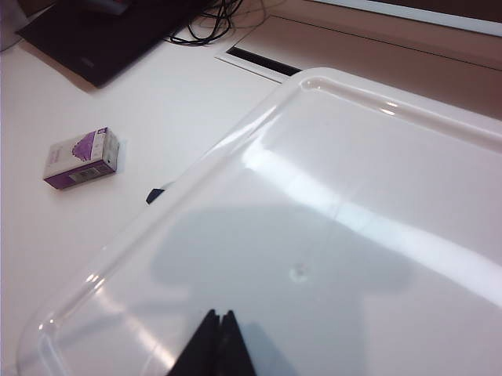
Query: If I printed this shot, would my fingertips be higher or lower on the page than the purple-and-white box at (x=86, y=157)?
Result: lower
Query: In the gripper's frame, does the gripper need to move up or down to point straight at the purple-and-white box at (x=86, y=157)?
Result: down
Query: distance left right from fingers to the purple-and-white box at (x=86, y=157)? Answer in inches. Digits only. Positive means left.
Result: +7.2
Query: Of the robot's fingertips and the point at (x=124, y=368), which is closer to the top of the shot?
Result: the robot's fingertips
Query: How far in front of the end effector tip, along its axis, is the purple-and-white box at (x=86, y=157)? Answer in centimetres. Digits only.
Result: 28.7
